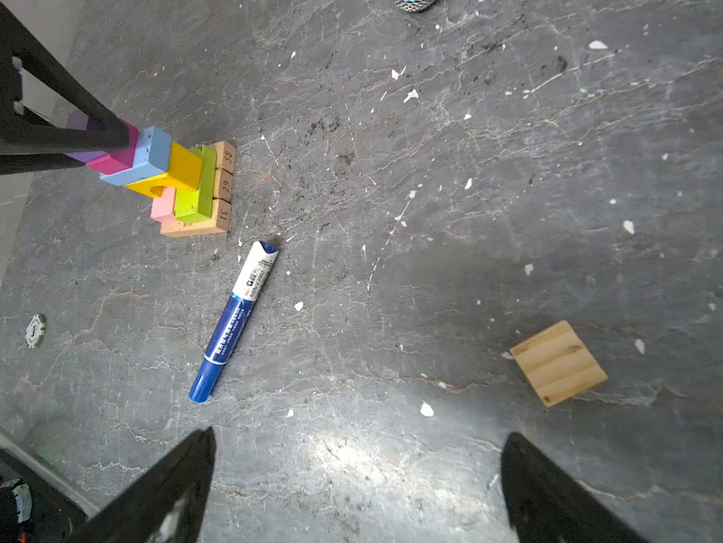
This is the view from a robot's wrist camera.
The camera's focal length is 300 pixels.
<question>The desk at (458, 188) — depth?
[1] 19.8 centimetres
[2] 36.7 centimetres</question>
<answer>1</answer>
<question>If I'm looking through this camera, how far away is the point at (415, 379)?
[1] 18.7 centimetres
[2] 34.2 centimetres
[3] 10.3 centimetres</question>
<answer>1</answer>
<question>How far into the scene is the point at (37, 382), counting from the camera?
[1] 337.4 centimetres
[2] 159.9 centimetres
[3] 35.9 centimetres
[4] 75.7 centimetres</question>
<answer>3</answer>
<question>Compute the depth of the point at (400, 151) in camera coordinates.
[1] 10.5 centimetres
[2] 21.9 centimetres</question>
<answer>2</answer>
<question>How far back from the lens is the point at (500, 251)?
[1] 18.1 centimetres
[2] 9.2 centimetres</question>
<answer>1</answer>
